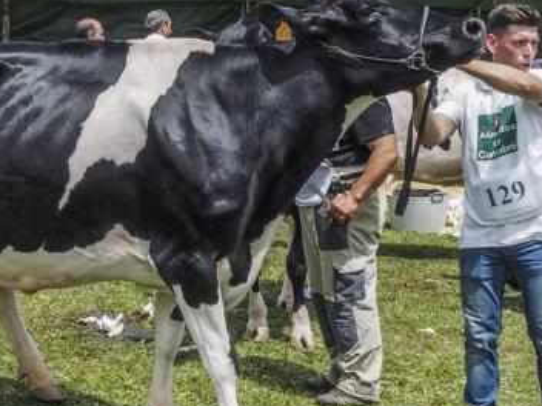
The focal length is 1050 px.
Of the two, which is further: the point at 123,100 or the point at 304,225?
the point at 304,225

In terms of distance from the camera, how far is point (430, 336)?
292 inches

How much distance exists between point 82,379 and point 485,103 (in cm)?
291

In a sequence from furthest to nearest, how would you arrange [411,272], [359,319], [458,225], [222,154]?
[458,225]
[411,272]
[359,319]
[222,154]

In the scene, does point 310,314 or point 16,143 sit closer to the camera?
point 16,143

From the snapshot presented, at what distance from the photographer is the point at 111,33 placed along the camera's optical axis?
1470cm

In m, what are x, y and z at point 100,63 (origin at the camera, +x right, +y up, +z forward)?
(-0.79, 0.65, 4.91)

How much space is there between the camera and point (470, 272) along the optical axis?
189 inches

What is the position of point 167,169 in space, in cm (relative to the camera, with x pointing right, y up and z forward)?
(-45, 14, 458)

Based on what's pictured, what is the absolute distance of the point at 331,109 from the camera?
4632mm

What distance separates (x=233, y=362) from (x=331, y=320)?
116cm

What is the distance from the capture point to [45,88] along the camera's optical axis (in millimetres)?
4944

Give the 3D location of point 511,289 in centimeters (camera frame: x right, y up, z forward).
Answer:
(212, -77, 925)

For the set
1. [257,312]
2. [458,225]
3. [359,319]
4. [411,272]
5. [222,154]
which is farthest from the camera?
[458,225]

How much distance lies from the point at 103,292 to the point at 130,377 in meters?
2.34

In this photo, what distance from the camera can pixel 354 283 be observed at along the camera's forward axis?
5.65 metres

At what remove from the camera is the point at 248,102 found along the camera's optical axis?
4683 mm

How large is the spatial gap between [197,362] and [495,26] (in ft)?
9.75

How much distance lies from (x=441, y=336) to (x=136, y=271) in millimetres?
3272

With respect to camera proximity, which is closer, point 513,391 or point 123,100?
point 123,100

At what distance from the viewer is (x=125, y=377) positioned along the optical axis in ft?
20.3

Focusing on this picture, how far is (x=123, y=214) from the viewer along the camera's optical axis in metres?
4.71

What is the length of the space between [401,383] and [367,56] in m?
2.47
